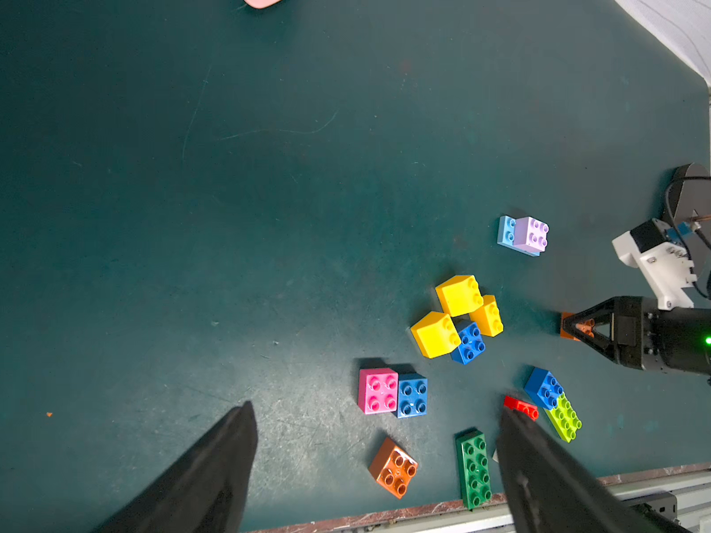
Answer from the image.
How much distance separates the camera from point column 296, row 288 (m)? 0.262 m
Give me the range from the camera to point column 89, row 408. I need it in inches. 8.5 in
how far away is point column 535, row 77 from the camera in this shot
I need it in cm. 37.6 cm
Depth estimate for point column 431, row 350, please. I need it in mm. 286 mm
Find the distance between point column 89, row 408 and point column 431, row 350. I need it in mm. 262 mm
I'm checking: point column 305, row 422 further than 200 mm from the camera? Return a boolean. true
